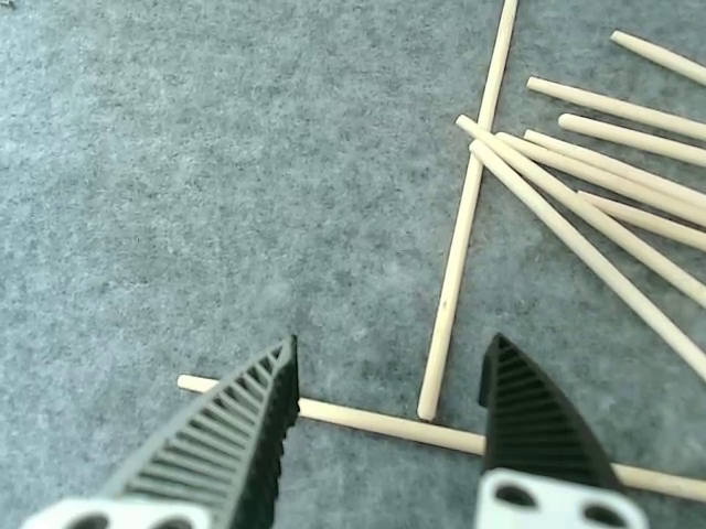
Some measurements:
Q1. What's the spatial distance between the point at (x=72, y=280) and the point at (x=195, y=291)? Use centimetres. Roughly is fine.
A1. Around 5 cm, point to point.

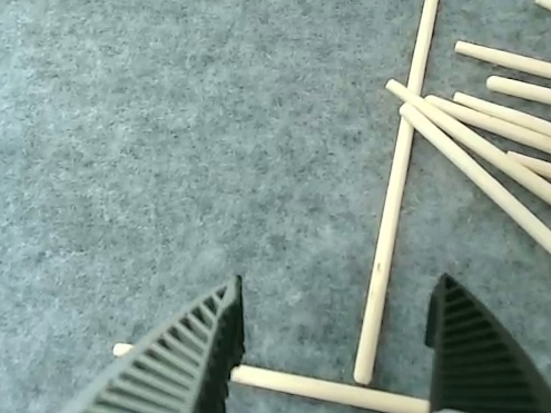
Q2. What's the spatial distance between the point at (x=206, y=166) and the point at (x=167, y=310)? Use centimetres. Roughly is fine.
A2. Around 6 cm, point to point.

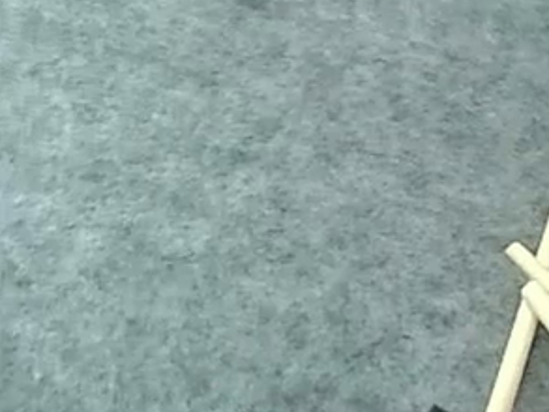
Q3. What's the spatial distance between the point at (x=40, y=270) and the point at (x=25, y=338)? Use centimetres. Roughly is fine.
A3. Around 2 cm, point to point.

